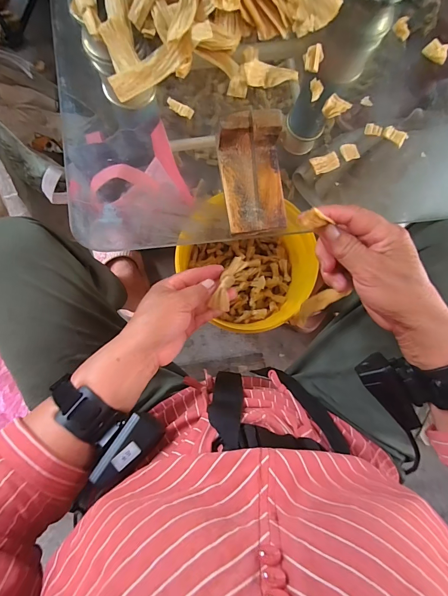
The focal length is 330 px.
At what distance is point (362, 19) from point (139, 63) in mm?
317

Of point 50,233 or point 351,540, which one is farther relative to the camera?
point 50,233

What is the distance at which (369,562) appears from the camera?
0.166 meters

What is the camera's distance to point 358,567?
16.4cm

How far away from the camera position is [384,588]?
0.153 m

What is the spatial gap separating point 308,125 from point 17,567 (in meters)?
0.771

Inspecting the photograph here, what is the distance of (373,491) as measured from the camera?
231 millimetres

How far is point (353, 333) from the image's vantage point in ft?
1.345

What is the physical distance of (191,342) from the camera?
80.4 cm

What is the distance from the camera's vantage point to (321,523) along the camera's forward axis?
0.198 m

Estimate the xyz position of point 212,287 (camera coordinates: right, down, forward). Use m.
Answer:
(-0.013, -0.011, 0.366)

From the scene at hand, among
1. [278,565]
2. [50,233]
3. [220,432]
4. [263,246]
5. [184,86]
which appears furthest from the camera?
[184,86]

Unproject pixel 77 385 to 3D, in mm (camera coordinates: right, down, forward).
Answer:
(-132, 79, 297)

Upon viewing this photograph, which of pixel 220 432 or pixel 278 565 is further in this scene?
pixel 220 432

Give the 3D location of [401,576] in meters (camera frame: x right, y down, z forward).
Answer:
(0.085, 0.134, 0.158)

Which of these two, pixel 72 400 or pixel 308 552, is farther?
pixel 72 400

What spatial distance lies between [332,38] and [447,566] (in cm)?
61.8

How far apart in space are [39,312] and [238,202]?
0.232 metres

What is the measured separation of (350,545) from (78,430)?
0.718 feet

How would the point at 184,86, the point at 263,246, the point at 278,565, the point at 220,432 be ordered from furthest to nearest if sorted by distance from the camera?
the point at 184,86, the point at 263,246, the point at 220,432, the point at 278,565

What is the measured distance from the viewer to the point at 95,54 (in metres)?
0.425

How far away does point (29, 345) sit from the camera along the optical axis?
0.340 m

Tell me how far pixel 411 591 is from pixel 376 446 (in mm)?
248
